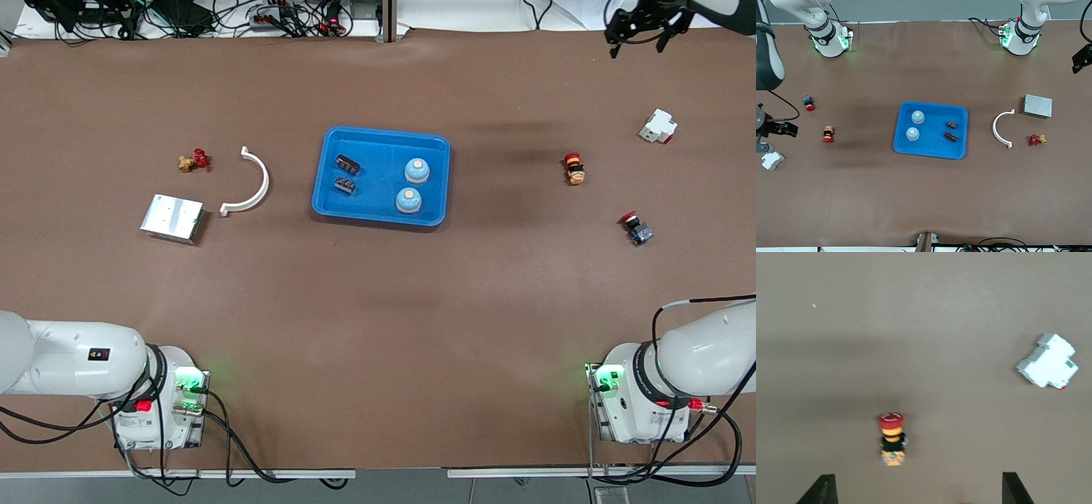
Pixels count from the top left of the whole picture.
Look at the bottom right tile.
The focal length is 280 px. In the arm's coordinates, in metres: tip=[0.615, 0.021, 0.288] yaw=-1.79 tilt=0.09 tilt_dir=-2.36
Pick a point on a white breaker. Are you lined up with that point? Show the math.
White breaker: pixel (1048, 361)
Spot straight below the gripper: (914, 382)
Error right in the image ≈ 0.204 m
Error up in the image ≈ 0.034 m
Image right, in the arm's axes = (cos(yaw), sin(yaw)) = (cos(-1.79), sin(-1.79)) = (-0.217, -0.976)
Image up, in the arm's axes = (-sin(yaw), cos(yaw)) = (0.976, -0.217)
Move = error right * image right + error up * image up = 0.204 * (-0.217, -0.976) + 0.034 * (0.976, -0.217) = (-0.011, -0.206) m
Goal = tip + move = (0.615, 0.021) + (-0.011, -0.206) = (0.604, -0.185) m
Length of the move = sqrt((-0.011)^2 + (-0.206)^2) = 0.206 m
Lined up (within 0.02 m)? 0.206 >= 0.02, so no
